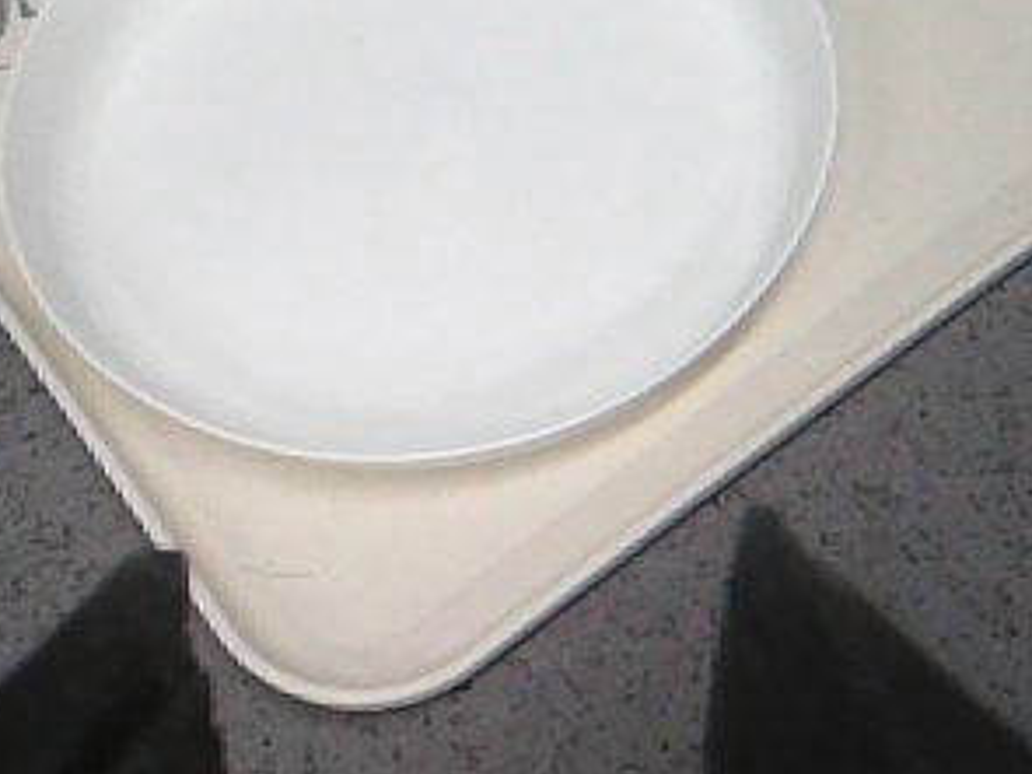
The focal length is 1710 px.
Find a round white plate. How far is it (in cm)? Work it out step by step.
Pixel: (418, 131)
Endpoints: (8, 131), (830, 131)
Span in the image = 830 - 8 = 822 px
Real span: about 18.1 cm
Depth = focal length * real span / span in the image = 1710 * 18.1 / 822 = 37.7 cm
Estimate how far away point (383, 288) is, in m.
0.366
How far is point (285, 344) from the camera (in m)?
0.361
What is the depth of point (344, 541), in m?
0.337
